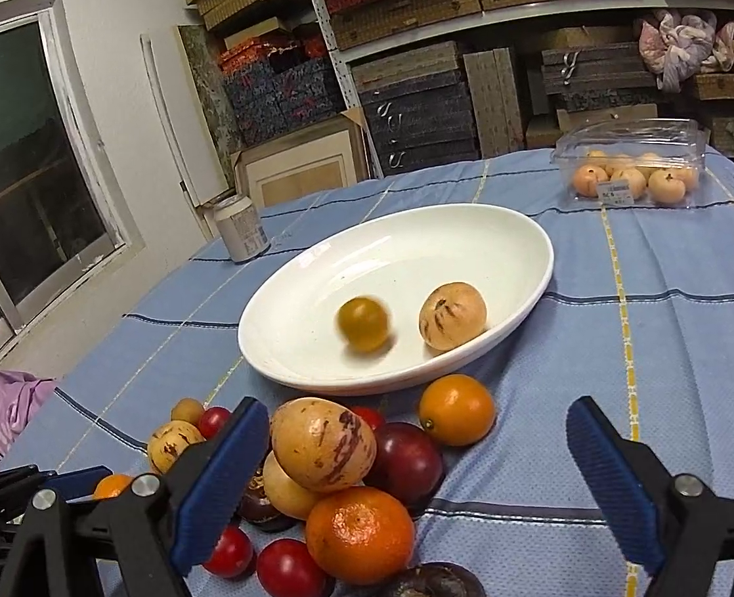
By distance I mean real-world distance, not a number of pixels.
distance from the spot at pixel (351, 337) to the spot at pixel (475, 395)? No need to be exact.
Around 4 in
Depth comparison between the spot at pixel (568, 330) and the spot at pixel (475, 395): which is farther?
The spot at pixel (568, 330)
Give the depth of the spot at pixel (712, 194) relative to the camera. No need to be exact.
Around 12 in
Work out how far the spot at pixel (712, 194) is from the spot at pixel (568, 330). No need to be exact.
Around 11 in
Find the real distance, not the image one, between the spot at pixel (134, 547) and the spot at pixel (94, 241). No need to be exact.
Around 63 in
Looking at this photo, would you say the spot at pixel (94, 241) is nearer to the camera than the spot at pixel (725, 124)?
No
